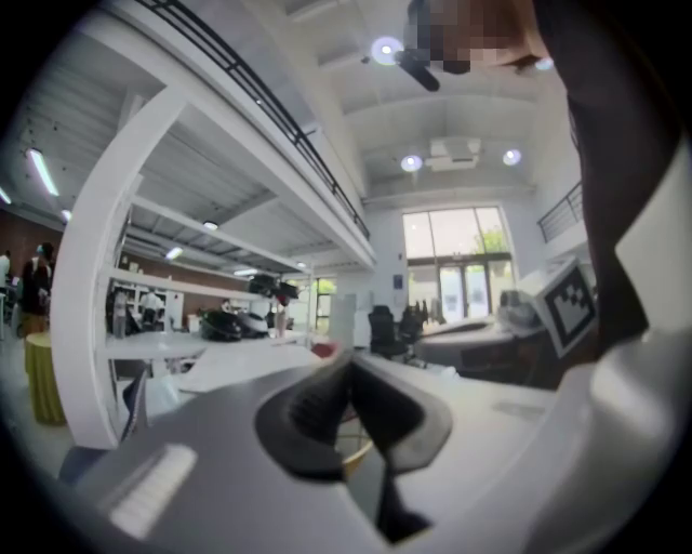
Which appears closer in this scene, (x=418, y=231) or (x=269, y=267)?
(x=269, y=267)

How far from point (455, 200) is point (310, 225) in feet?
13.657

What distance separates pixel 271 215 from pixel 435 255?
3992mm

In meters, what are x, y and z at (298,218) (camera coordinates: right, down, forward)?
(-0.803, -0.959, 2.541)

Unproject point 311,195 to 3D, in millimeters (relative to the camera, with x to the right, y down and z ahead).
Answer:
(-458, -1040, 1941)

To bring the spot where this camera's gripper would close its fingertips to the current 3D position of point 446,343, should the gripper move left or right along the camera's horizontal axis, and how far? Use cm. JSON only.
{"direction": "right", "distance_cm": 7.9}

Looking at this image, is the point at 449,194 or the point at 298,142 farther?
the point at 449,194

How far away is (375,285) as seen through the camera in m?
4.407

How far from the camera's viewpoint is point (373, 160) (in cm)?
406.5

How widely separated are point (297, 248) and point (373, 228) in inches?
92.85

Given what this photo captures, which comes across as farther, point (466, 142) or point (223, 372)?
point (466, 142)

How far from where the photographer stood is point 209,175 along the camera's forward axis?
1422 mm

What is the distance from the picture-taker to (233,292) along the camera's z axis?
3.488 feet

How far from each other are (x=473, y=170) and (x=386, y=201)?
2.779 metres

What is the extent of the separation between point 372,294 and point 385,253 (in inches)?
48.03

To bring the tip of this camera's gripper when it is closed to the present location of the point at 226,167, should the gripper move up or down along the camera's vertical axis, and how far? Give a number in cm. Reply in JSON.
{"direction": "up", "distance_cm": 128.8}

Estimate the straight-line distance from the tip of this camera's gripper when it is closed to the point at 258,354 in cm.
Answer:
106.3

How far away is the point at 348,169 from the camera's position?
3.682 metres

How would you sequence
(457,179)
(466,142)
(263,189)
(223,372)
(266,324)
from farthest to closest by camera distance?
(457,179)
(466,142)
(263,189)
(266,324)
(223,372)

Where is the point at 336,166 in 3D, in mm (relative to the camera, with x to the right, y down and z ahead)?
(-244, -2495, 3270)

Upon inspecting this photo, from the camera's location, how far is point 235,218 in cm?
212.5

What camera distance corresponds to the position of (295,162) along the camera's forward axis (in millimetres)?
1520

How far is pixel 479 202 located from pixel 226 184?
18.995 ft

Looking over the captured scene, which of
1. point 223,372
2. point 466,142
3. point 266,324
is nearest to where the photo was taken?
point 223,372

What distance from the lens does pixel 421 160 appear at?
3.581m

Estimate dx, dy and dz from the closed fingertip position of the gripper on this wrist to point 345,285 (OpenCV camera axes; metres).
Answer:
(-0.070, 0.218, 4.651)

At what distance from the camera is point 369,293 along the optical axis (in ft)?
14.464
